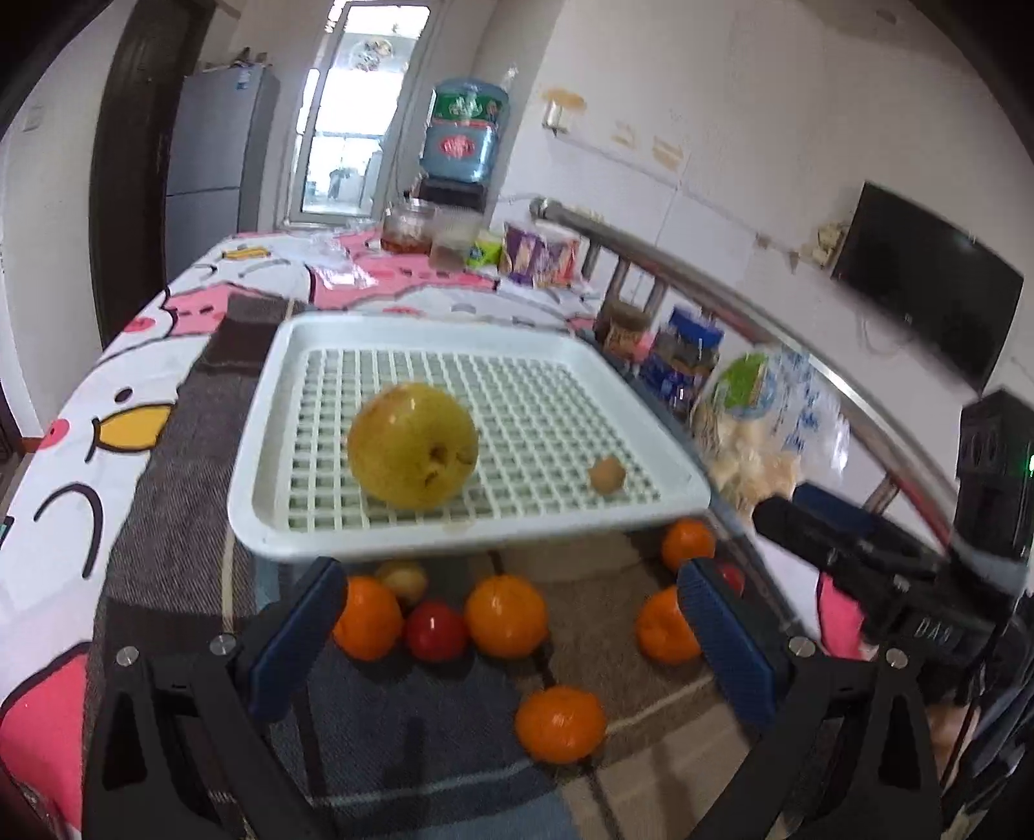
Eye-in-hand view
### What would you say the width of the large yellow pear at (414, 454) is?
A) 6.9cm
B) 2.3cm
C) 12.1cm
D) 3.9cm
A) 6.9cm

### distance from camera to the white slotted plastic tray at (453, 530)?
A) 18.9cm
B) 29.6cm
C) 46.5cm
A) 18.9cm

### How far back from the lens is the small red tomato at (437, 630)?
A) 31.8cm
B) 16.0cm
B) 16.0cm

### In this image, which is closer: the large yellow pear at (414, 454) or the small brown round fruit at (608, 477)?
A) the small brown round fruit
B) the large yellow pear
B) the large yellow pear

